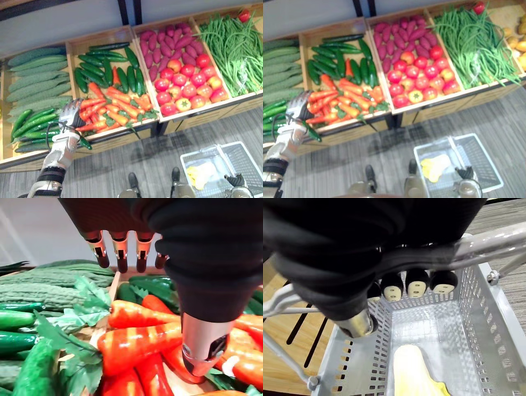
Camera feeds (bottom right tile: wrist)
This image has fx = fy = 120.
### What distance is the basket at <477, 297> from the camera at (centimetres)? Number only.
21.0

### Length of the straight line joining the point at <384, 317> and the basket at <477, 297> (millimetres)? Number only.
247

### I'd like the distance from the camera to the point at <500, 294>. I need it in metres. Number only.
0.146

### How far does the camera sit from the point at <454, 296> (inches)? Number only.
14.1

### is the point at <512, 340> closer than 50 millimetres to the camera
No

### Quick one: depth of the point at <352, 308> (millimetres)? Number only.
68

